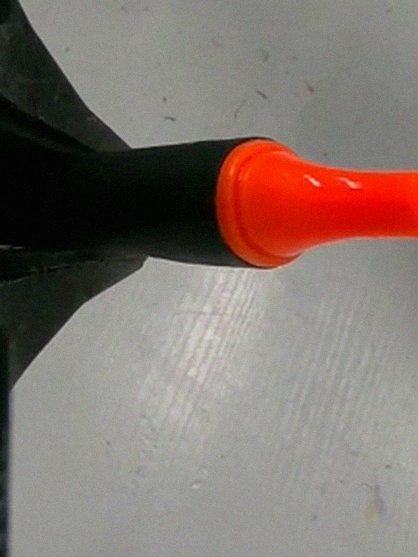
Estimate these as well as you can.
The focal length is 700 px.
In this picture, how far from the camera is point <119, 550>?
Roughly 10.4 in from the viewpoint.
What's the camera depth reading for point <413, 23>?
15.4 in from the camera.
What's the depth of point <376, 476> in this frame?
The camera is 10.4 in from point <376, 476>.
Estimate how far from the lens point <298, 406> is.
Roughly 11.1 in from the viewpoint.
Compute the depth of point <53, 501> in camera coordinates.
The depth is 11.0 in.
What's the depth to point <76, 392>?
11.9 in from the camera.
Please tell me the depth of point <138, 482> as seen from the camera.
It's roughly 10.9 in from the lens.
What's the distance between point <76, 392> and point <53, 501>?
Somewhere around 1.8 in.
